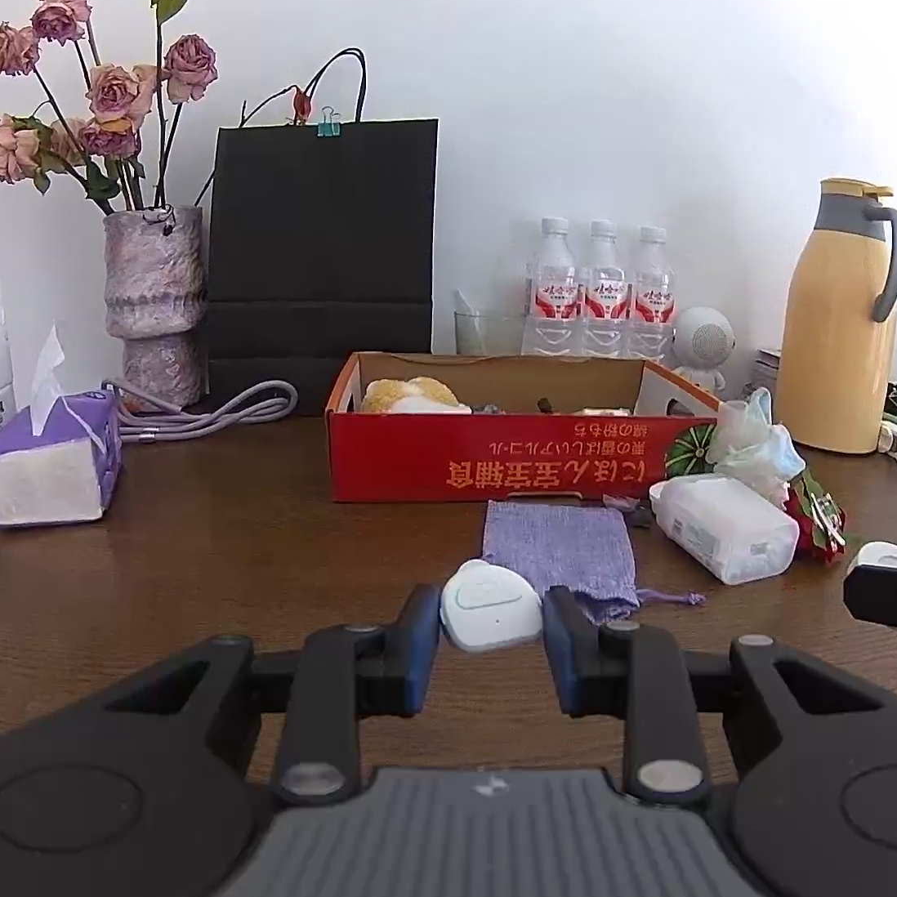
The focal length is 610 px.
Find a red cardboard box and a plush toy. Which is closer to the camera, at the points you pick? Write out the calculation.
Red cardboard box: at (516, 453), depth ≈ 45.1 cm
Plush toy: at (389, 394), depth ≈ 54.2 cm
Depths: 45.1 < 54.2
Closer to the camera: red cardboard box
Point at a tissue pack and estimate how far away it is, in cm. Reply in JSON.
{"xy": [53, 475], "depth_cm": 35.7}
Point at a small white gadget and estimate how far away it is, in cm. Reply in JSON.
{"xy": [488, 604], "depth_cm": 13.4}
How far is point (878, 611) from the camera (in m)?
0.149
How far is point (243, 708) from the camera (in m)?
0.081
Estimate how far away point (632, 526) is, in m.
0.433
